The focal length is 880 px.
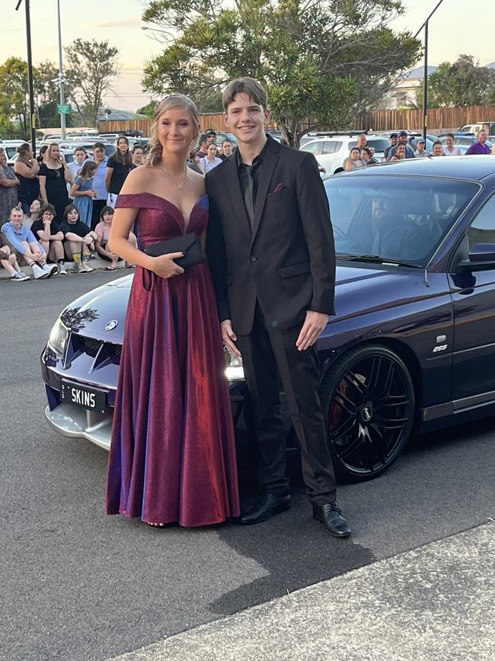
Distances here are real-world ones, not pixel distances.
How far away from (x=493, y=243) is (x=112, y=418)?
7.84 ft

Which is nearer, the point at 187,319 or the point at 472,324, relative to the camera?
the point at 187,319

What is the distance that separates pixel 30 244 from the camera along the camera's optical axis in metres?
12.7

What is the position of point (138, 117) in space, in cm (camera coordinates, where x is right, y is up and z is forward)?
(-855, 1673, 6894)

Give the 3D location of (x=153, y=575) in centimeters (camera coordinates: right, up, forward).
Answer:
(-39, -101, 361)

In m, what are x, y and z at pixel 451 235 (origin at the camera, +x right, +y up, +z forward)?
(1.16, 0.54, 4.96)

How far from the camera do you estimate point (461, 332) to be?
15.9 feet

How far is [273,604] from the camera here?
3.33m

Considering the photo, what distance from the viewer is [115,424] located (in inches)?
161

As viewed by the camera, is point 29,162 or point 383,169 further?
point 29,162

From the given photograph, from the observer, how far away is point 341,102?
1212 inches

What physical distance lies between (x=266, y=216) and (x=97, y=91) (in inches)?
2872

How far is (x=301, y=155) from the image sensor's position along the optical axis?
12.7ft

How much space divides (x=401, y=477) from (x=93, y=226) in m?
10.6

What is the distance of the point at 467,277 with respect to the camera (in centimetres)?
492

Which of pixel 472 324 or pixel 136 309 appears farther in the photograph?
pixel 472 324

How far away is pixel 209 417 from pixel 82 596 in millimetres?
973

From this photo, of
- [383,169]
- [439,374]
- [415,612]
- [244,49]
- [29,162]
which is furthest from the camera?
[244,49]

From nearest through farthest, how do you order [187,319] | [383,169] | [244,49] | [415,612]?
[415,612], [187,319], [383,169], [244,49]

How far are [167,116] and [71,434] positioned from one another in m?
1.70

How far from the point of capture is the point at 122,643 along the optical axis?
308 cm

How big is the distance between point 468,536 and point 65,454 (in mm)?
2344

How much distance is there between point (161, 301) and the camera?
402 cm
